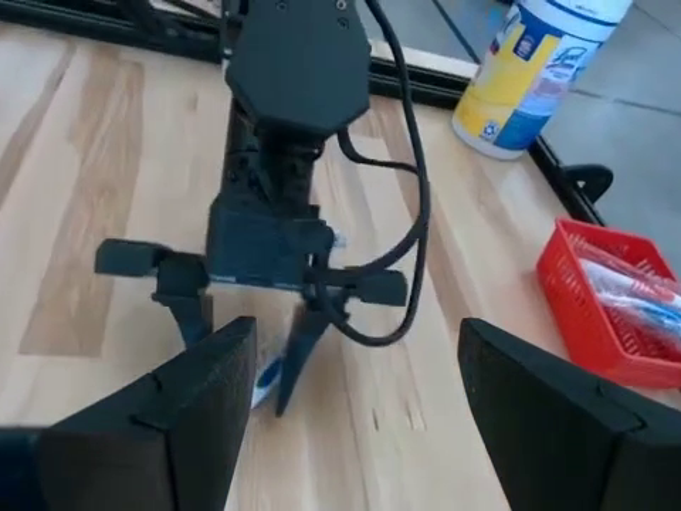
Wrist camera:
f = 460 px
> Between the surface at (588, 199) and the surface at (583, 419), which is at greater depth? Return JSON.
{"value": "surface at (588, 199)"}
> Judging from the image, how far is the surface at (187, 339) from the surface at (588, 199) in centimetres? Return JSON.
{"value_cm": 52.6}
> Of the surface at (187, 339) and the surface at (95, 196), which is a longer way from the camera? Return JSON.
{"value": "surface at (95, 196)"}
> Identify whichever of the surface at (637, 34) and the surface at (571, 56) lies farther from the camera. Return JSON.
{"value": "surface at (637, 34)"}
